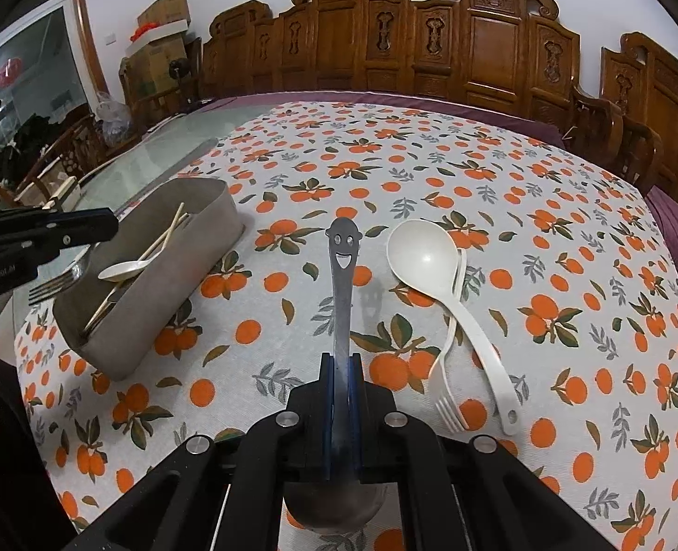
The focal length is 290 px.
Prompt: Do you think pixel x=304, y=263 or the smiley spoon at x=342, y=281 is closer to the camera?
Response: The smiley spoon at x=342, y=281.

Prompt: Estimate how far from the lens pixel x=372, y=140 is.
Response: Approx. 407 millimeters.

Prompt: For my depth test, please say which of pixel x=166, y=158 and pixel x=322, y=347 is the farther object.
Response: Pixel x=166, y=158.

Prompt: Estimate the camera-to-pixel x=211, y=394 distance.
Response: Approx. 172 millimeters.

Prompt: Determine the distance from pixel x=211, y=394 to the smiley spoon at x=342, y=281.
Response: Approx. 120 millimeters.

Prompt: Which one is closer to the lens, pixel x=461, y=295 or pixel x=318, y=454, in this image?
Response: Pixel x=318, y=454.

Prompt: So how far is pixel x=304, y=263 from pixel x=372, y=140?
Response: Approx. 269 millimeters.

